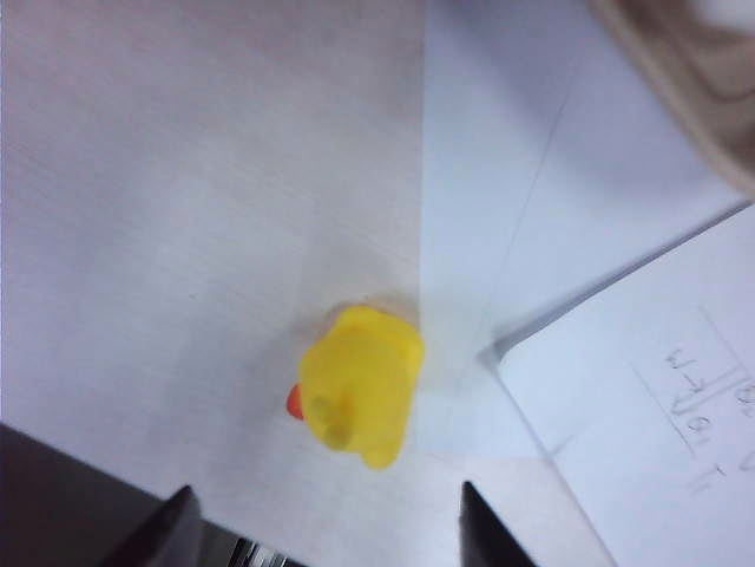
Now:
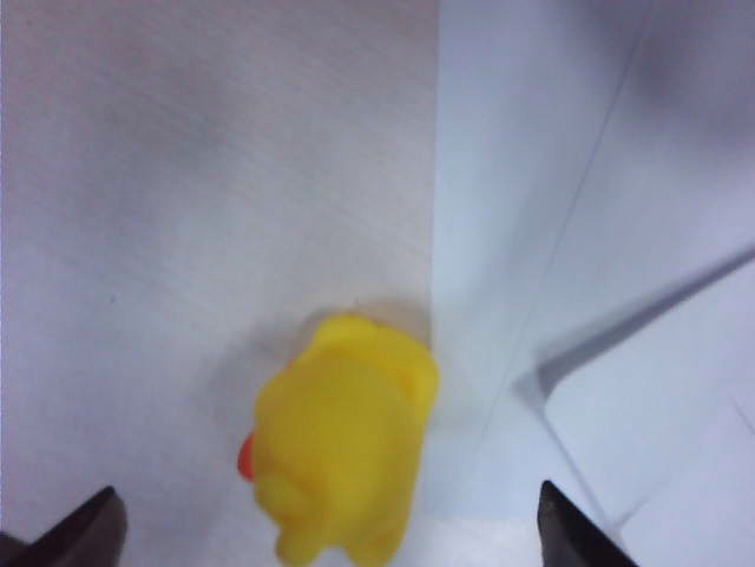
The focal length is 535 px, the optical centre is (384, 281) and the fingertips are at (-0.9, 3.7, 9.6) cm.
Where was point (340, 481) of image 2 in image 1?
[360, 406]
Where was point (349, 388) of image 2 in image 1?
[364, 350]
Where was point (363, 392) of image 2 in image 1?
[374, 353]
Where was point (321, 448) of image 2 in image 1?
[347, 387]
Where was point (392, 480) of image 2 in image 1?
[393, 408]
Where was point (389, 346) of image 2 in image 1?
[390, 327]
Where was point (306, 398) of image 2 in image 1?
[336, 357]
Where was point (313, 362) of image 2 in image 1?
[338, 335]
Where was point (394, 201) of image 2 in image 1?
[392, 228]
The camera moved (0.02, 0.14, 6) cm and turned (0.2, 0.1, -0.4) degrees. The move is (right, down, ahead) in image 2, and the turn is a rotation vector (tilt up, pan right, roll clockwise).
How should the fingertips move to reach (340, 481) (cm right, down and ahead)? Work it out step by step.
Match in image 1: (360, 406)
Lens distortion: small
Without the rotation = (360, 406) rotated by (-0.2, -0.1, 0.4) degrees = (358, 408)
Parallax in y = 408 - 481 = -73 px
Pixels from centre = 408 - 281 = 127 px
Depth = (focal length * move down - pixels from centre * move ahead) / parallax = (535 * 0.14 - 127 * 6) / (-73) = (74.9 - 762) / (-73) = -687.1 / (-73) = 9.4 cm
Right of the camera = (x - centre x) * depth / focal length = (340 - 384) * 9.4 / 535 = -0.8 cm
Down from the camera = (y - centre y) * depth / focal length = (481 - 281) * 9.4 / 535 = 3.5 cm
From the fingertips = (right, down, depth) - fingertips = (-0.8, 3.5, 9.4) - (-0.9, 3.7, 9.6) = (0.1, -0.2, -0.2) cm
Would the fingertips close on that exact spot? yes
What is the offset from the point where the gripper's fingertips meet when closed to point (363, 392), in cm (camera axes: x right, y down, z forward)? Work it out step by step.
Match in image 1: (374, 353)
Lens distortion: small
Without the rotation = (374, 353) rotated by (-0.2, -0.1, 0.4) degrees = (373, 355)
Parallax in y = 355 - 392 = -37 px
Pixels from centre = 355 - 281 = 74 px
Depth = (focal length * move down - pixels from centre * move ahead) / parallax = (535 * 0.14 - 74 * 6) / (-37) = (74.9 - 444) / (-37) = -369.1 / (-37) = 10.0 cm
Right of the camera = (x - centre x) * depth / focal length = (363 - 384) * 10.0 / 535 = -0.4 cm
Down from the camera = (y - centre y) * depth / focal length = (392 - 281) * 10.0 / 535 = 2.1 cm
From the fingertips = (right, down, depth) - fingertips = (-0.4, 2.1, 10.0) - (-0.9, 3.7, 9.6) = (0.5, -1.6, 0.4) cm
Would the fingertips close on that exact spot? maybe
